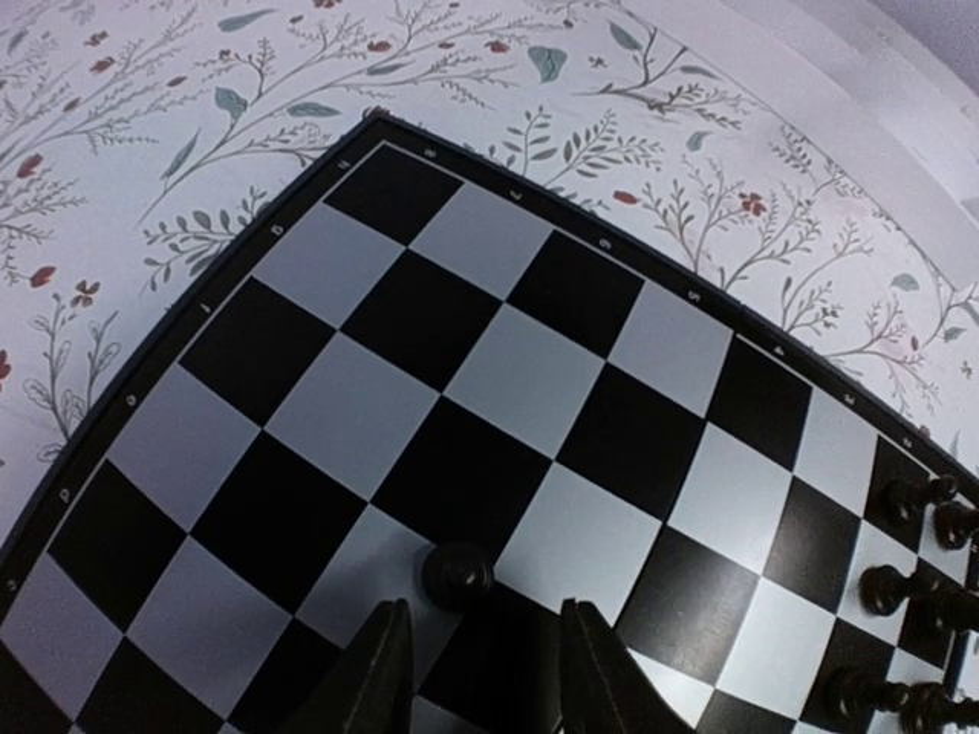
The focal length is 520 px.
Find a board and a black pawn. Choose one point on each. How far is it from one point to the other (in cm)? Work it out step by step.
Board: pixel (426, 358), depth: about 13.0 cm
Black pawn: pixel (456, 569), depth: about 10.4 cm
Gap across the image: about 4.6 cm
Depth gap = 13.0 - 10.4 = 2.6 cm
Distance = sqrt(gap across the image^2 + depth gap^2) = sqrt(4.6^2 + 2.6^2) = 5.3 cm
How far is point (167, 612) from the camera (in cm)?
9.5
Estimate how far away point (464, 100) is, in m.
0.20
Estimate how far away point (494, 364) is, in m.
0.13
